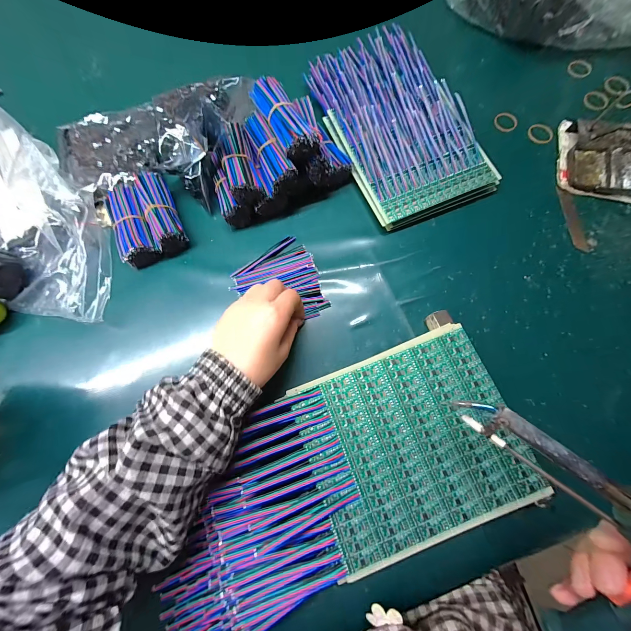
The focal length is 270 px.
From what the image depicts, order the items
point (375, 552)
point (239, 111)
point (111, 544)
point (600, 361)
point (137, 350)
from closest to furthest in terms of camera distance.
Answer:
point (111, 544), point (375, 552), point (600, 361), point (239, 111), point (137, 350)

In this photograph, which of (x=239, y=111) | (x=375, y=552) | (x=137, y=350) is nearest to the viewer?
(x=375, y=552)

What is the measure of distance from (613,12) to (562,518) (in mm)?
695

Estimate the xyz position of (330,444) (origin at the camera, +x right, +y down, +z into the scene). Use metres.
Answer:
(0.014, 0.123, 0.255)

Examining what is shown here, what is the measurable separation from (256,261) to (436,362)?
0.242 meters

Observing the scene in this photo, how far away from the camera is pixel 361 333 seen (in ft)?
1.059

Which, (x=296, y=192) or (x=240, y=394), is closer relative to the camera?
(x=240, y=394)

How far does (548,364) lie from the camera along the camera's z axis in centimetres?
30.9

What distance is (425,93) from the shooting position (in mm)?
374

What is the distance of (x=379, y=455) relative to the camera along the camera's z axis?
251 millimetres

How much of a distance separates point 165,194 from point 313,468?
1.233 feet

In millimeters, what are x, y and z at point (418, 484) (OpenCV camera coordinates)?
(94, 154, 243)

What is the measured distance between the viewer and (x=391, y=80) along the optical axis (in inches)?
14.72

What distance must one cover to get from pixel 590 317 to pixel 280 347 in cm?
37.5

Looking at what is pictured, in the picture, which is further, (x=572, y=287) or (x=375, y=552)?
(x=572, y=287)

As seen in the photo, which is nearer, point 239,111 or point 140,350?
point 239,111

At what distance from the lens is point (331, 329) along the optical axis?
1.067 ft

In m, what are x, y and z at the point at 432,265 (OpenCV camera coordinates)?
(0.154, -0.065, 0.350)

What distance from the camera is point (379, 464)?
0.249 metres

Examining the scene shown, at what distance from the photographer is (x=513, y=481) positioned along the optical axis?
0.790 ft

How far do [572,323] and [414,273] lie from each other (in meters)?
0.195

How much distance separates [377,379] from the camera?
270mm

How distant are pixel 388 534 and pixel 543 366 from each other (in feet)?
0.825
